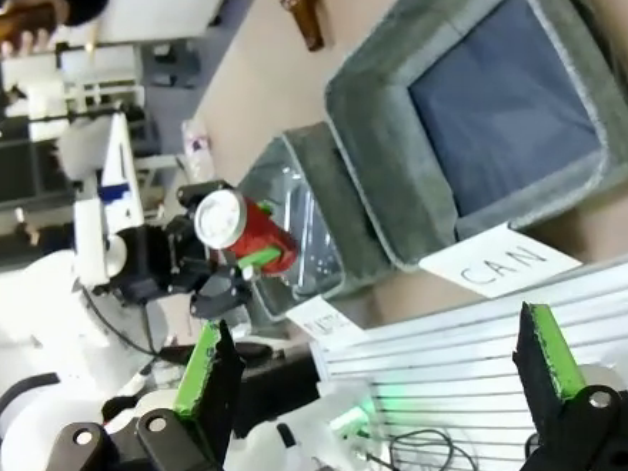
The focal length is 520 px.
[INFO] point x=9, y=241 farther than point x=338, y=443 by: 4149 mm
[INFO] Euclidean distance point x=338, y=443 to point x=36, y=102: 4482 mm
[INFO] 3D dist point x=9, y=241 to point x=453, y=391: 5703 mm
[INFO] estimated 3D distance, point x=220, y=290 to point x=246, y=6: 2675 mm
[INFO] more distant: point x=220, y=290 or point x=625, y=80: point x=220, y=290
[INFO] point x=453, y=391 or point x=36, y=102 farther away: point x=36, y=102
